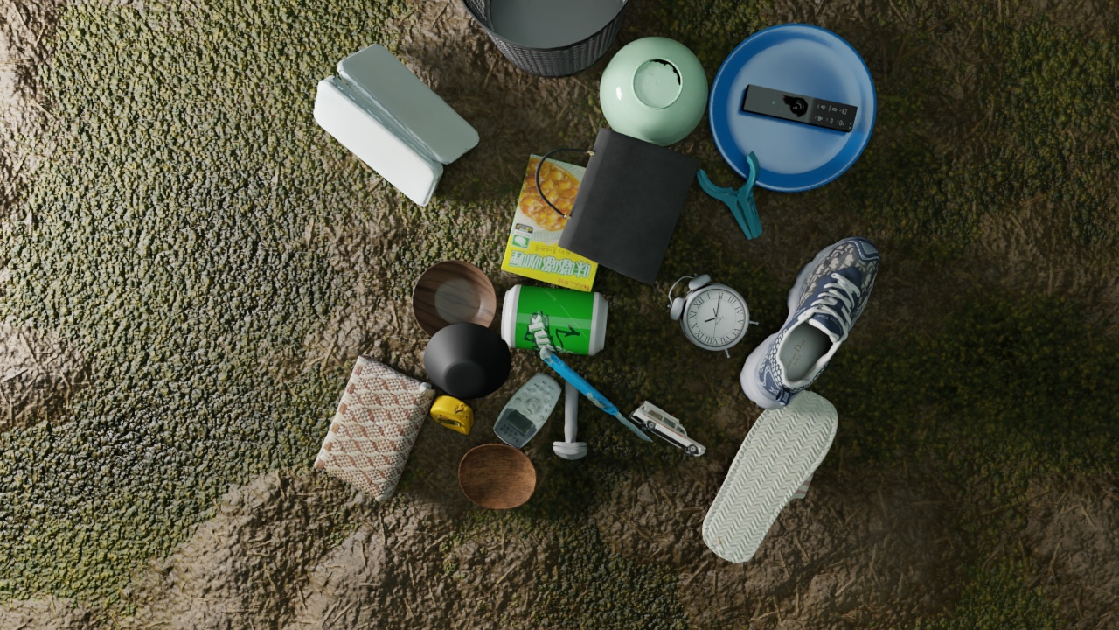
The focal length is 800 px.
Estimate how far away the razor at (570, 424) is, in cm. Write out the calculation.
Opposite edges: (570, 383), (570, 460)
Actual span across the view ≈ 10.8 cm
Span in pixels = 460 − 383 = 77 px
Distance from the camera = focal length × actual span ÷ span in pixels = 800 × 10.8 ÷ 77 = 112.2 cm
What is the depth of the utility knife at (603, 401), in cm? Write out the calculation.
Opposite edges: (540, 350), (647, 442)
Actual span across the view ≈ 19.6 cm
Span in pixels = √((647 − 540)² + (442 − 350)²) = 141 px
Distance from the camera = focal length × actual span ÷ span in pixels = 800 × 19.6 ÷ 141 = 111.2 cm
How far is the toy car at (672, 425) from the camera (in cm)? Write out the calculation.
Opposite edges: (635, 410), (705, 452)
Actual span across the view ≈ 11.6 cm
Span in pixels = √((705 − 635)² + (452 − 410)²) = 82 px
Distance from the camera = focal length × actual span ÷ span in pixels = 800 × 11.6 ÷ 82 = 113.2 cm
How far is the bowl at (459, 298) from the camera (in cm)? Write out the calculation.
Opposite edges: (412, 298), (496, 298)
Actual span across the view ≈ 11.9 cm
Span in pixels = 496 − 412 = 84 px
Distance from the camera = focal length × actual span ÷ span in pixels = 800 × 11.9 ÷ 84 = 113.3 cm
